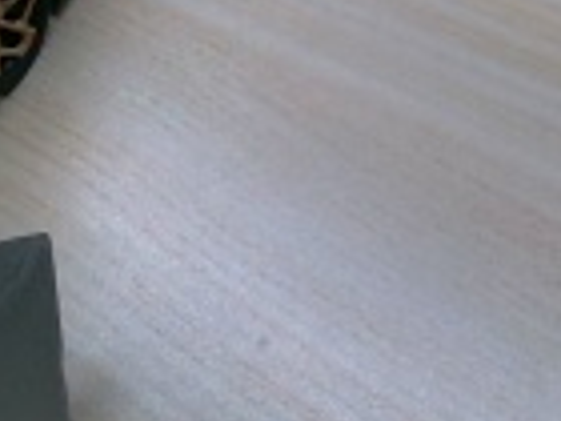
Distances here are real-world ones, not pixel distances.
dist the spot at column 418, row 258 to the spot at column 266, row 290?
~0.8 in
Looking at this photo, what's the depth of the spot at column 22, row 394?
~3.3 in
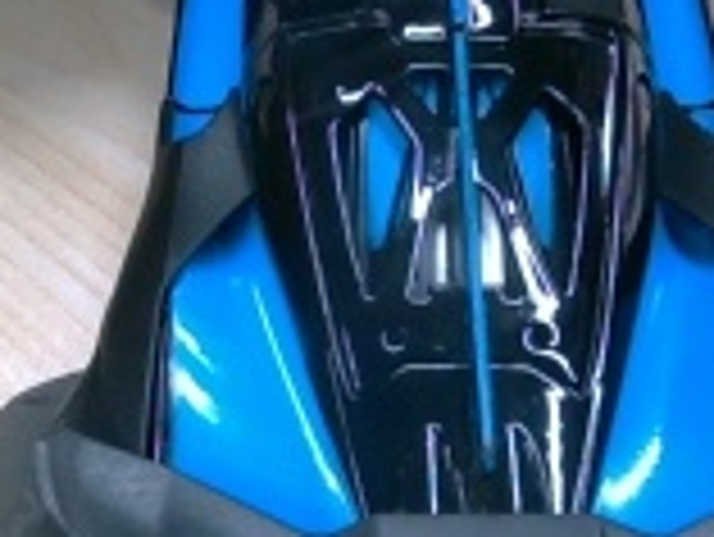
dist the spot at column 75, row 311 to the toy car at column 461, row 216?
~2.3 in
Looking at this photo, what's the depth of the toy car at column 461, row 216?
~3.4 in
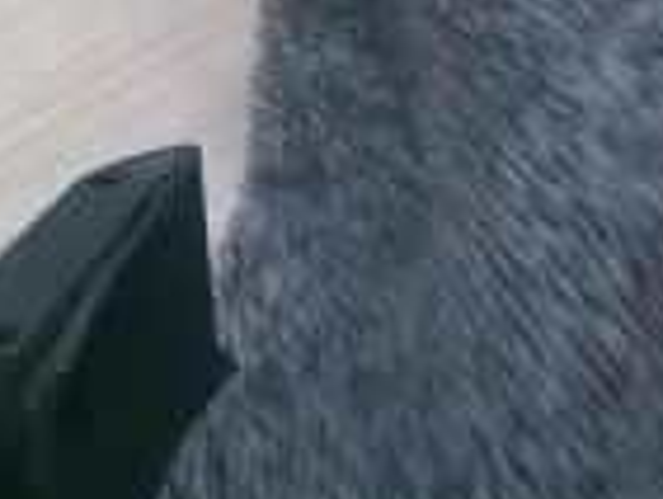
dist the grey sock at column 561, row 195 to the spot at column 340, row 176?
~1.4 in
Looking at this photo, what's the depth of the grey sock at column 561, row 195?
~5.8 in
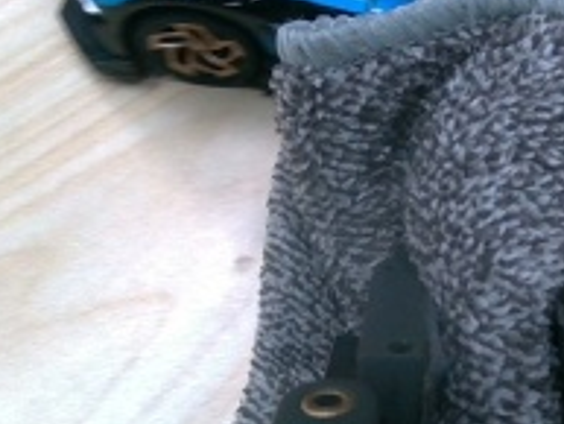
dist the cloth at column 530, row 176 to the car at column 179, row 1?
~2.7 in
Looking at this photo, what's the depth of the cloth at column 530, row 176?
~2.8 in
